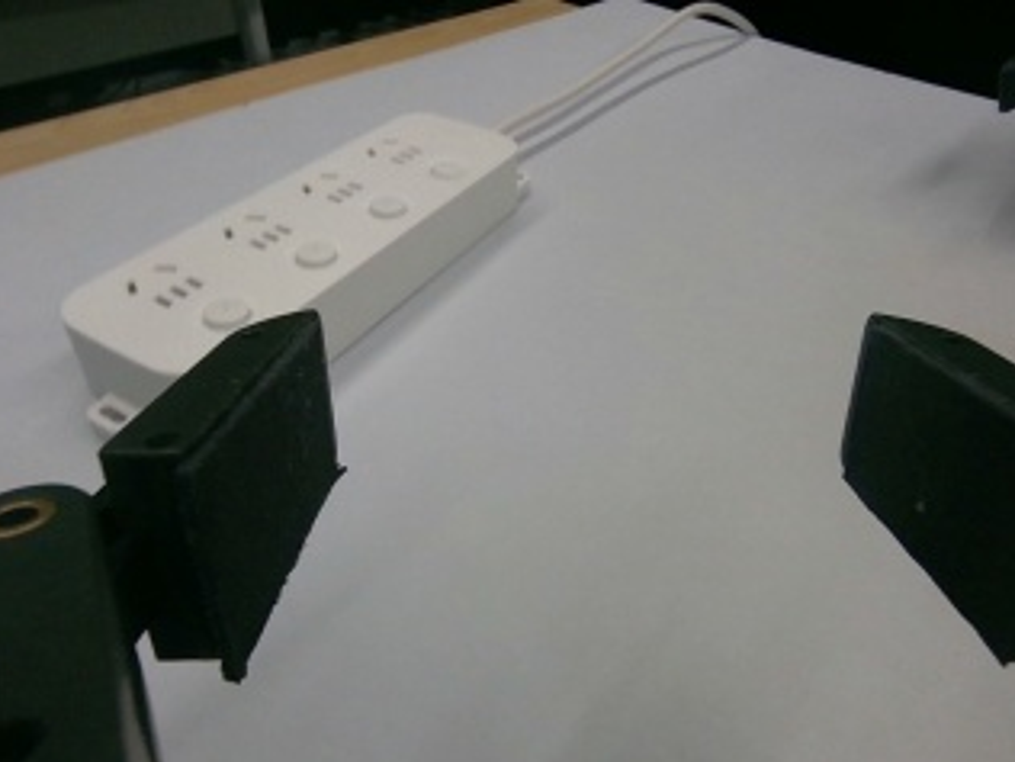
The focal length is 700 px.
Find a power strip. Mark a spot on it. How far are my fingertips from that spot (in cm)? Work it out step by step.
Where the fingertips would meet: at (570, 355), depth ~ 10.8 cm
Power strip: at (342, 236), depth ~ 26.6 cm
Ahead = object depth - fingertip depth = 26.6 - 10.8 = 15.8 cm
Right of the fingertips ~ -8.0 cm
Down from the fingertips ~ -5.3 cm
Straight-line distance = sqrt(ahead**2 + right**2 + down**2) = sqrt(15.8**2 + (-8.0)**2 + (-5.3)**2) = 18.5 cm
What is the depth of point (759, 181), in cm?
39.6
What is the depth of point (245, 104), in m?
0.418
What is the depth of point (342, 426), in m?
0.240
